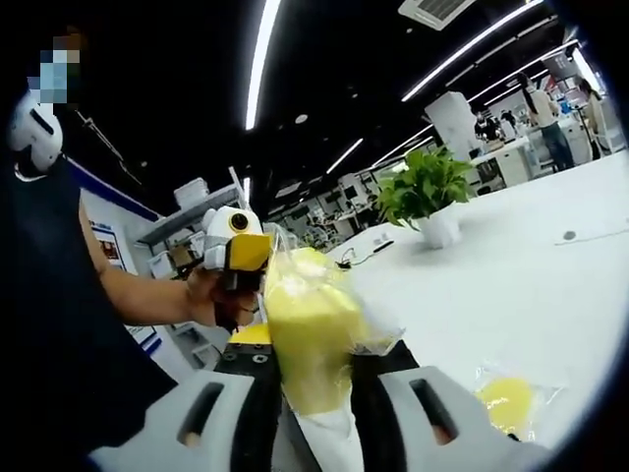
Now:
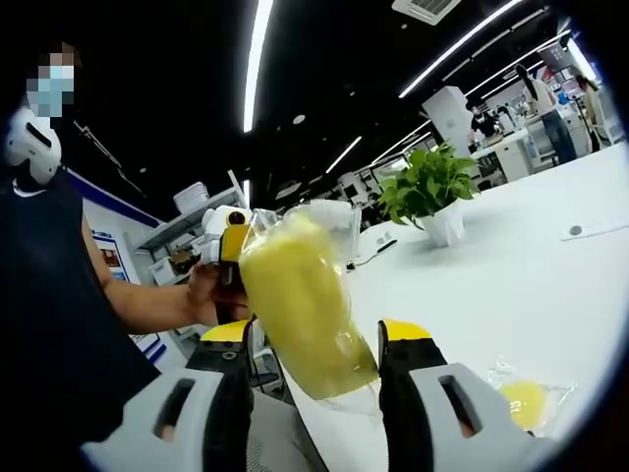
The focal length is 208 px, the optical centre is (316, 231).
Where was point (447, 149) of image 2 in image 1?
[445, 152]
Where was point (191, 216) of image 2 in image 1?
[190, 212]
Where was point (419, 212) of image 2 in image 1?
[415, 214]
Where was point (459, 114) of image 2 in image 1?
[461, 120]
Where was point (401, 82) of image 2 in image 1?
[404, 86]
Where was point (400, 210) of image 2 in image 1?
[397, 212]
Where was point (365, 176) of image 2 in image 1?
[365, 178]
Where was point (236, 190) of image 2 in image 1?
[236, 187]
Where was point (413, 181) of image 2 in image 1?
[410, 182]
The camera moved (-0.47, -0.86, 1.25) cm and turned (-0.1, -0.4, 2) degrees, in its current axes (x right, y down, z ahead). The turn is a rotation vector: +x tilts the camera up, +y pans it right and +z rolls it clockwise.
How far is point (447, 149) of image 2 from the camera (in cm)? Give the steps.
Match in image 1: (445, 152)
Lens distortion: too large to triangulate
Depth: about 53.1 cm
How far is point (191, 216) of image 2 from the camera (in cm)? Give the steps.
Match in image 1: (190, 212)
Lens distortion: too large to triangulate
Depth: about 192.8 cm
